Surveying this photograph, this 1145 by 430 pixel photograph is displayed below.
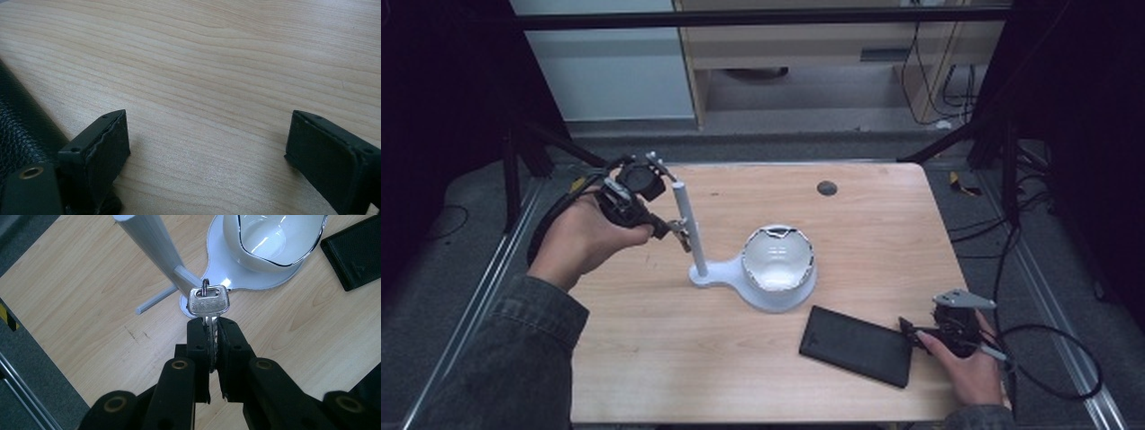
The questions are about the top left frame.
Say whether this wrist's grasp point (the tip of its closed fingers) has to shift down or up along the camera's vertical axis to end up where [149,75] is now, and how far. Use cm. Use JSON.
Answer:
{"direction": "up", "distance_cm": 2.6}

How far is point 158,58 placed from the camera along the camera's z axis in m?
0.129

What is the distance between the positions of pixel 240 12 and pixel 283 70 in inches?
2.40

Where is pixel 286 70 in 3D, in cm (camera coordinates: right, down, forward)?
(6.1, -2.3, 12.3)

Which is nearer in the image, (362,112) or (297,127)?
(297,127)

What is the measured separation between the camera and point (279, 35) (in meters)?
0.138

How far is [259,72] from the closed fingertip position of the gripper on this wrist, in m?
0.046

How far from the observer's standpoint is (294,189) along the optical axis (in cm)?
9.0

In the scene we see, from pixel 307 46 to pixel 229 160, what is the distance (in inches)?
3.88

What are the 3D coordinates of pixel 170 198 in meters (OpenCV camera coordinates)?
(-0.009, 0.041, 0.088)

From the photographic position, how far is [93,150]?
61 millimetres

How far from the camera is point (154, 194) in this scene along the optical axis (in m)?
0.089

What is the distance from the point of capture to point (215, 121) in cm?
10.7

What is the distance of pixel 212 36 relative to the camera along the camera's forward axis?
139 millimetres

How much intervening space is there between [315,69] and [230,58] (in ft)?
0.177

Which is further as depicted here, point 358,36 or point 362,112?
point 358,36

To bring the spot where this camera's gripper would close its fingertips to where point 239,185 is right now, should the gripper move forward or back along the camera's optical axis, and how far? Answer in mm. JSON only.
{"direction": "back", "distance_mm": 22}

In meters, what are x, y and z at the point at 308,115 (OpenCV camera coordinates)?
(0.047, 0.003, 0.076)

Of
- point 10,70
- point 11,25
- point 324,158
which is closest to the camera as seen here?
point 324,158

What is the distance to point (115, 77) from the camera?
0.400 feet

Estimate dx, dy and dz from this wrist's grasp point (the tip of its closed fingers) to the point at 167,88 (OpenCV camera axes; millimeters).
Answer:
(-22, -18, 5)

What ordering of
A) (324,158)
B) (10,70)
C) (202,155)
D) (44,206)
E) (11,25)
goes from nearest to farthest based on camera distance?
(44,206)
(324,158)
(202,155)
(10,70)
(11,25)

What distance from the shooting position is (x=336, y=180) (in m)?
0.062

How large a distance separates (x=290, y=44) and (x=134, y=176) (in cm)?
12.9

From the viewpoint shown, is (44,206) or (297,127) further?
(297,127)

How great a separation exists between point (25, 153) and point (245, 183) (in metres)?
0.094

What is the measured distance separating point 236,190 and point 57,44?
0.149 m
